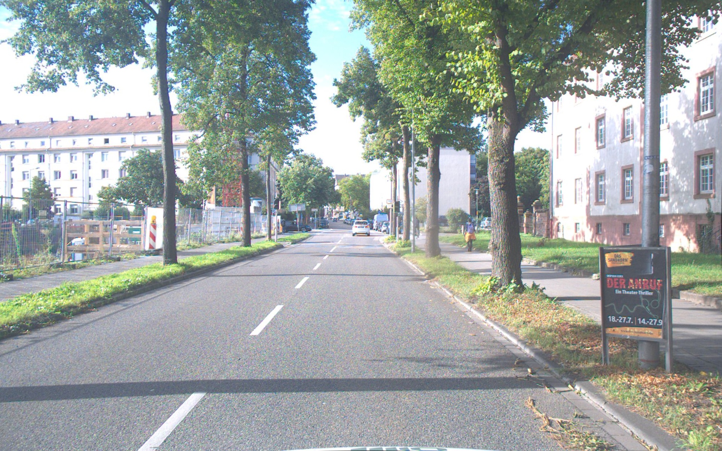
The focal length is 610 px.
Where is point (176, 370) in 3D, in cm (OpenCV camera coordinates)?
(-198, 148, 635)

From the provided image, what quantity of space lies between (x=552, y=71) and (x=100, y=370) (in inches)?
338

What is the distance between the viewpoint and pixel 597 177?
38.3 m

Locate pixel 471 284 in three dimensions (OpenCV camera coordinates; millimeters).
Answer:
(2368, 1344, 13736)

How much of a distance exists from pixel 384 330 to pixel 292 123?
2316 centimetres

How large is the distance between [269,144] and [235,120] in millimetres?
8164

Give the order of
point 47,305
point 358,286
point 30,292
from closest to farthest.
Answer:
point 47,305
point 30,292
point 358,286

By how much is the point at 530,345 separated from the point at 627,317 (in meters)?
1.48

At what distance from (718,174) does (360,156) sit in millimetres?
28703

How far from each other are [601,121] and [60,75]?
103ft

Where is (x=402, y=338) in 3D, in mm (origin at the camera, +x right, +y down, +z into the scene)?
(474, 1483, 8114)

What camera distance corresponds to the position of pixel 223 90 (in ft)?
90.2

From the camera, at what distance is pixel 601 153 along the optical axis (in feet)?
123

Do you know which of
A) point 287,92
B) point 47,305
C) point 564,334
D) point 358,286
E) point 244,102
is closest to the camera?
point 564,334

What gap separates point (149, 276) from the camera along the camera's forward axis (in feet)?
48.6

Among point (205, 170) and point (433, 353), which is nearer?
point (433, 353)

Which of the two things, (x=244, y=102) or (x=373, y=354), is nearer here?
(x=373, y=354)

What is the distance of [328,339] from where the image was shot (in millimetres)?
7917

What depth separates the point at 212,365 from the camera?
6499mm

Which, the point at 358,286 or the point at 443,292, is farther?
the point at 358,286

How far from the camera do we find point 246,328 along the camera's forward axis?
871cm

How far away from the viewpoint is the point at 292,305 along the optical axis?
36.3 feet

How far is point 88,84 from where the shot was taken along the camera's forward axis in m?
18.7
